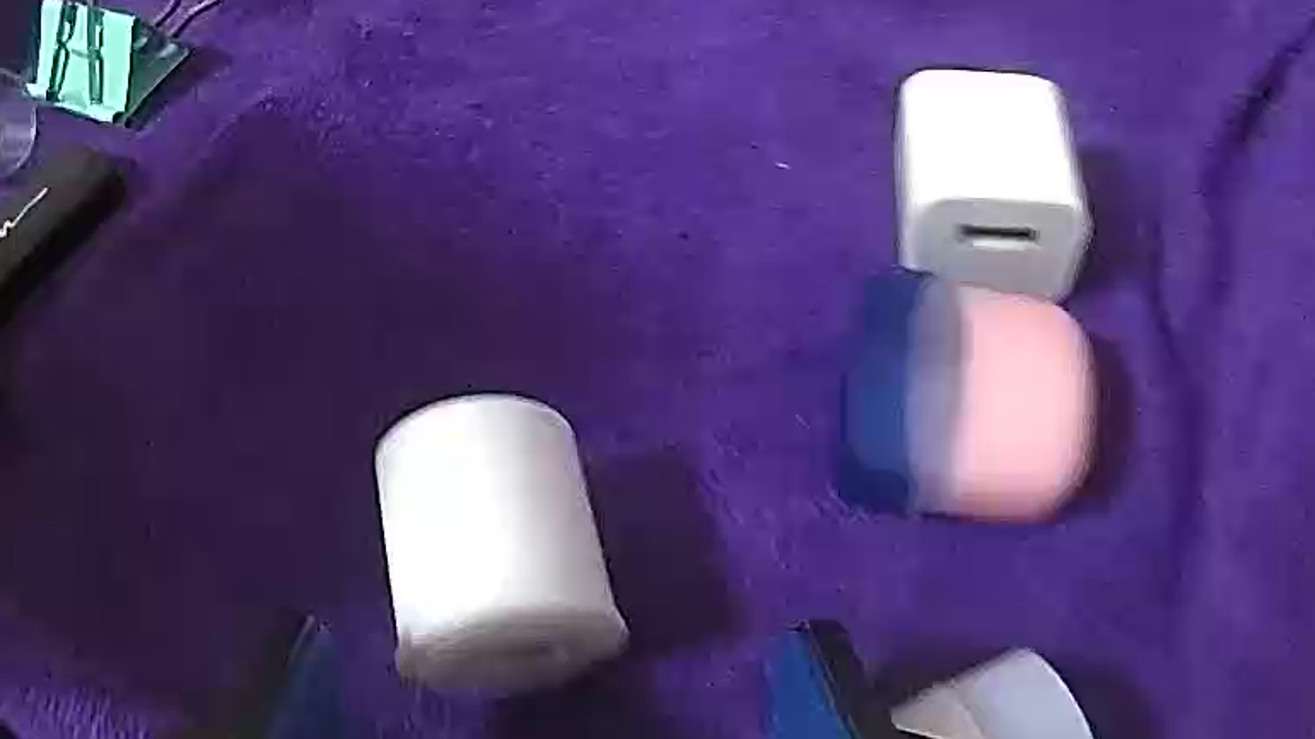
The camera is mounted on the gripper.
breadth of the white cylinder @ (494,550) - 0.027 m
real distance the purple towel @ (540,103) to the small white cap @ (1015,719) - 0.146 m
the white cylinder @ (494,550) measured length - 0.039 m
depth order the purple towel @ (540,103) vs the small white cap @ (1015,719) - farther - the purple towel
